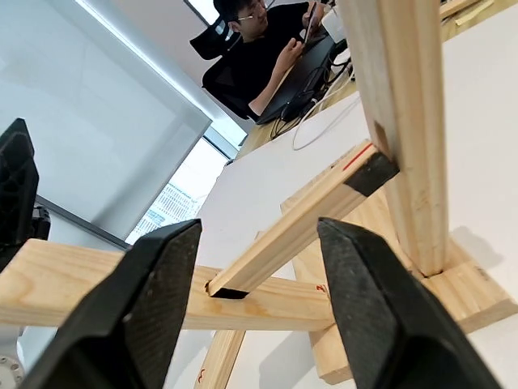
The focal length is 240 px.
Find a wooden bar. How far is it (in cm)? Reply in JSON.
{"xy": [366, 169], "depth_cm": 11.0}
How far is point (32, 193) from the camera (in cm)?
17.3
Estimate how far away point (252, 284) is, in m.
0.153
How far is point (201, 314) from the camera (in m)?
0.137
